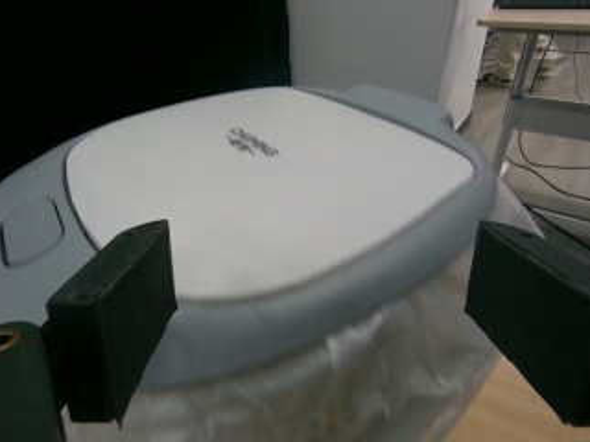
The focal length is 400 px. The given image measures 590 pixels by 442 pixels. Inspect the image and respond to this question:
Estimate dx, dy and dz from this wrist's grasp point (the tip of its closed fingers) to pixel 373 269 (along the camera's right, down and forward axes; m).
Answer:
(0.018, 0.008, 0.009)

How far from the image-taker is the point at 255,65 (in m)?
1.626

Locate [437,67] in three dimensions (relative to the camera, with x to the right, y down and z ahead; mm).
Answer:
(592, -640, 1672)

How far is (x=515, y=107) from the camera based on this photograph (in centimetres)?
165.0

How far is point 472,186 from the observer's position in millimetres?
155

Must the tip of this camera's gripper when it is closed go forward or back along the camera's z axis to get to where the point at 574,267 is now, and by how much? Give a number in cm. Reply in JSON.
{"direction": "back", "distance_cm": 3.8}

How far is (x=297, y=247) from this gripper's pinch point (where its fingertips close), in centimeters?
1.6

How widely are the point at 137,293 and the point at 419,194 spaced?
0.359 ft

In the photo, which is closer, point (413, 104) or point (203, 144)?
point (203, 144)

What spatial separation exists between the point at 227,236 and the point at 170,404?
0.174 ft

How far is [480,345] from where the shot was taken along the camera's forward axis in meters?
0.147

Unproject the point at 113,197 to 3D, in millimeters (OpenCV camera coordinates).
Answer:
(-71, -9, 154)

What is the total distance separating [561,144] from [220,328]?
8.157ft

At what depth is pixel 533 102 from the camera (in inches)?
63.70

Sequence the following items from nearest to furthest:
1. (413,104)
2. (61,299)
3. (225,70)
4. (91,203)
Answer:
(61,299)
(91,203)
(413,104)
(225,70)

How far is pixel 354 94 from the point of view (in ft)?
0.754

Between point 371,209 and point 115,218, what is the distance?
90 mm

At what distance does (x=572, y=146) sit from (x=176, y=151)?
244.7 centimetres

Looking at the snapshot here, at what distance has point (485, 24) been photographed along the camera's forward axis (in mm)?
1252

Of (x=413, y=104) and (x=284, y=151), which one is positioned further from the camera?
(x=413, y=104)

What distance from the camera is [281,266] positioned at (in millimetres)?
121

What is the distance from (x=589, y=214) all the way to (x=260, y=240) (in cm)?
188.5

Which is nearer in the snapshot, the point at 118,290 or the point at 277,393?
the point at 118,290

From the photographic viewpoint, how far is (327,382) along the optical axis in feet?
0.368

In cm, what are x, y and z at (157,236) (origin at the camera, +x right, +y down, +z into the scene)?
(-2.9, 0.3, 8.4)

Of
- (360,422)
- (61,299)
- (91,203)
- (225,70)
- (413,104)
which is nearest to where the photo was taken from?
(61,299)

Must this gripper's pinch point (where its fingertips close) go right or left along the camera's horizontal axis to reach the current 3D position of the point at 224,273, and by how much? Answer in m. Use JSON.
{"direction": "left", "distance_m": 0.027}
